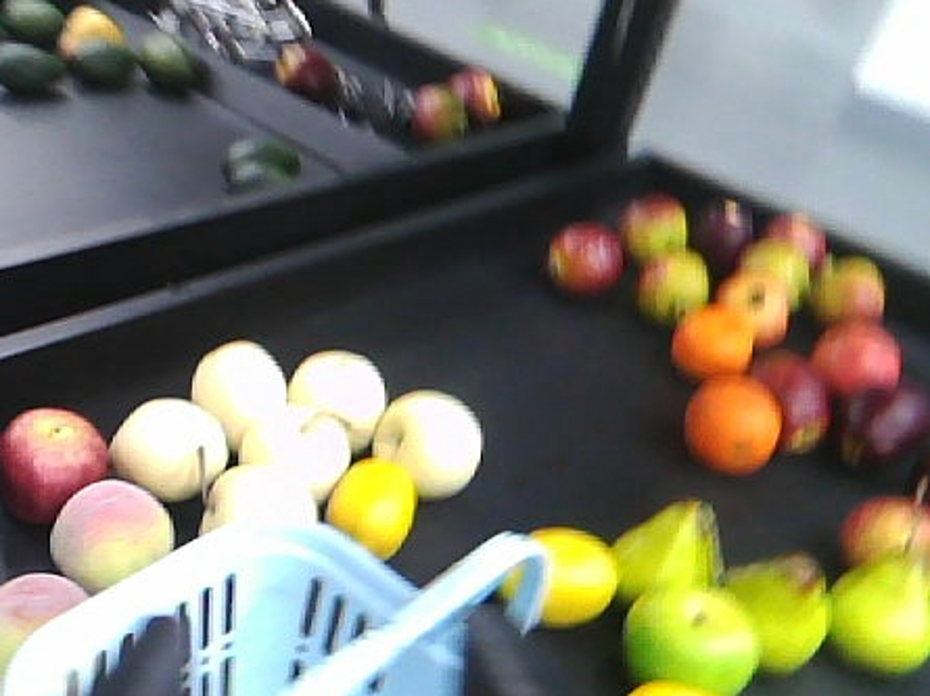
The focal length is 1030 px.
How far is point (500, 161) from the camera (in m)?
1.271
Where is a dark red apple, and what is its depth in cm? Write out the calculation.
Pixel: (51, 450)
Edges: (1, 495), (90, 422)
Size in pixels = √((90 - 1)² + (495 - 422)²) = 115 px
Real size ≈ 8.1 cm
Distance from the camera = focal length · real size / size in pixels = 1030 · 8.1 / 115 = 72.5 cm
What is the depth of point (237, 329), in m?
0.931
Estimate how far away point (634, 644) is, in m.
0.686
